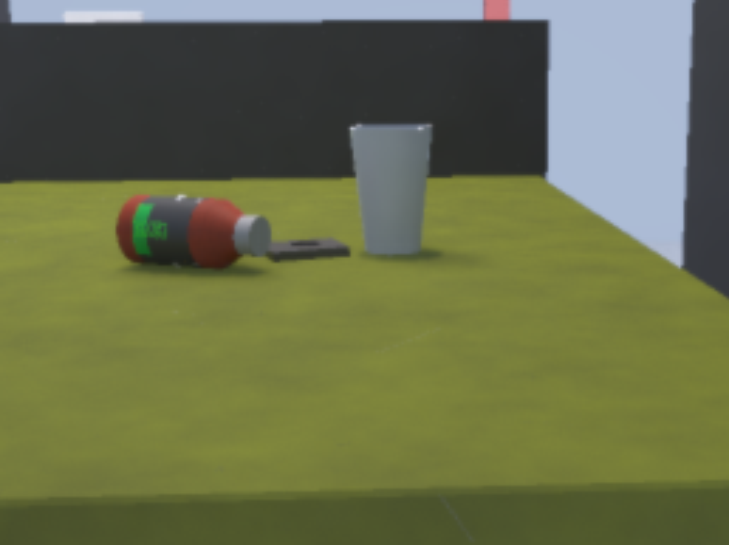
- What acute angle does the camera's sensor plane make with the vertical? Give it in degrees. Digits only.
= 11
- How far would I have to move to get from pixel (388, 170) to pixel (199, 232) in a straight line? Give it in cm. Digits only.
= 15.7
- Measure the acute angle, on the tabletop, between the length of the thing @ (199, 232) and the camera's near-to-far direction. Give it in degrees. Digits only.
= 63
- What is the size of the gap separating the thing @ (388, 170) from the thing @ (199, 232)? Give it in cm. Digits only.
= 9.1
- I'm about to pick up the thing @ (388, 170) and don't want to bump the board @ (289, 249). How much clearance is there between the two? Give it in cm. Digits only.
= 1.8
